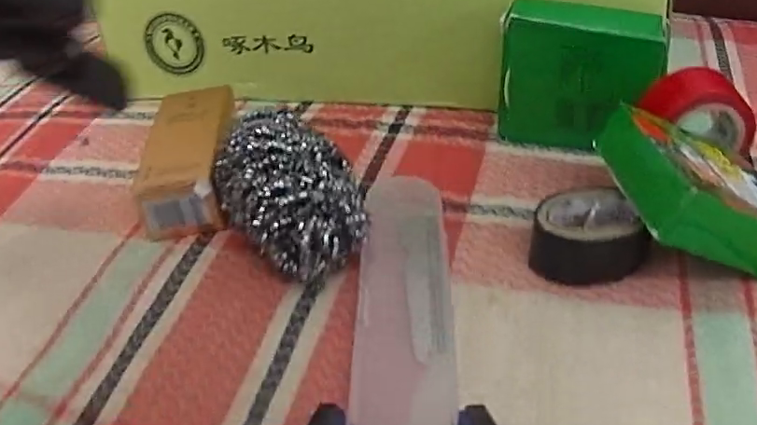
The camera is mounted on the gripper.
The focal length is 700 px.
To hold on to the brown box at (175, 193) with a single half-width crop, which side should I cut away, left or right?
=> Right
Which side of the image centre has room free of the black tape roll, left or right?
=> Left
